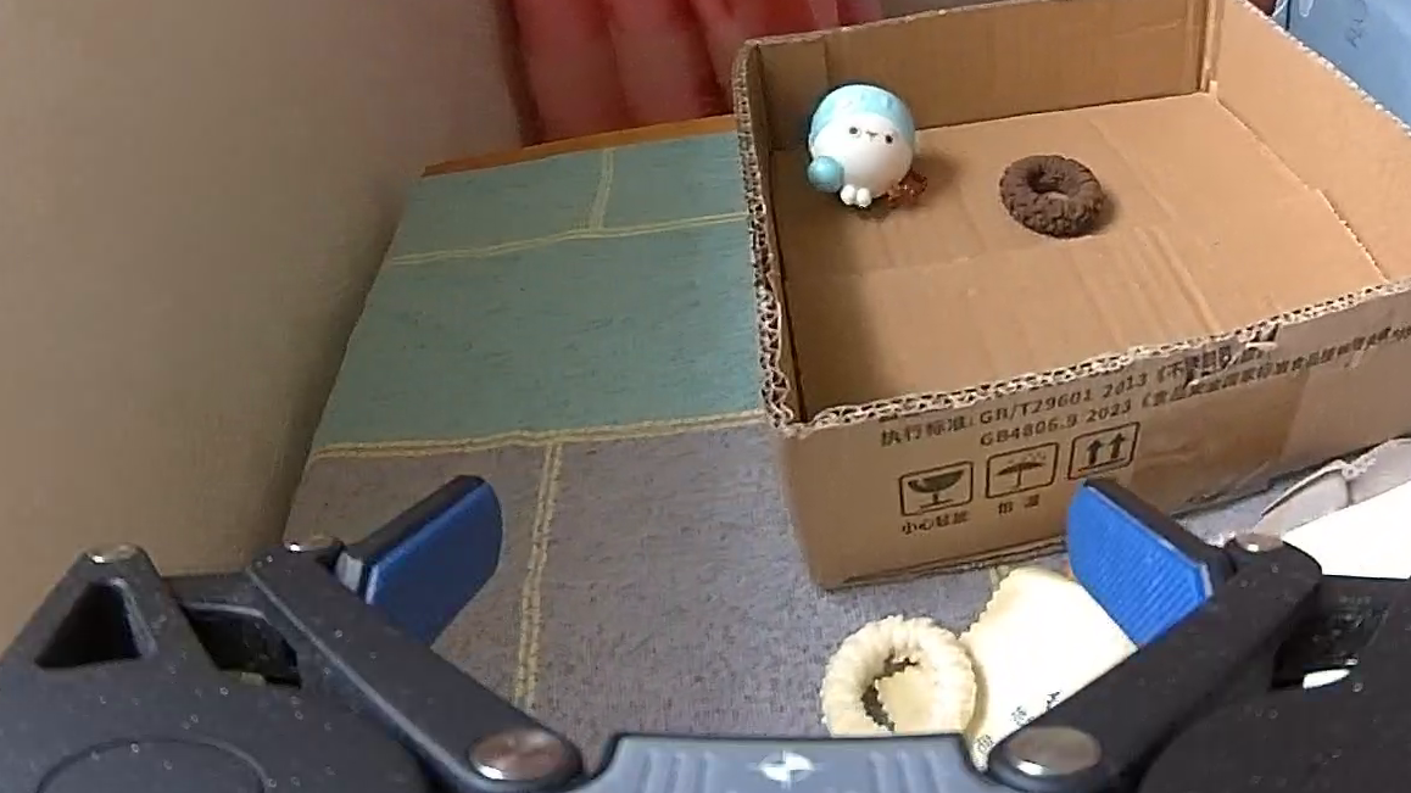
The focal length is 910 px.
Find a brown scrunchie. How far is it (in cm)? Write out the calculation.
Location: (1053, 195)
Endpoints: (999, 196), (1109, 196)
Size in pixels = 1109 - 999 = 110 px
Physical size: about 4.7 cm
Depth = focal length * physical size / size in pixels = 910 * 4.7 / 110 = 38.9 cm
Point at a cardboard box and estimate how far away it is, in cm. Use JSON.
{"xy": [1150, 430], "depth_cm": 23.5}
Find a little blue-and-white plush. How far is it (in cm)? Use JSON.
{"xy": [860, 146], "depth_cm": 37.3}
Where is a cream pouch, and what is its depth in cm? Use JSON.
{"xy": [1047, 643], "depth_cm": 22.0}
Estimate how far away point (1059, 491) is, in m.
0.247
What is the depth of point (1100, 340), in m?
0.307
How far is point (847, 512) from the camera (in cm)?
23.8
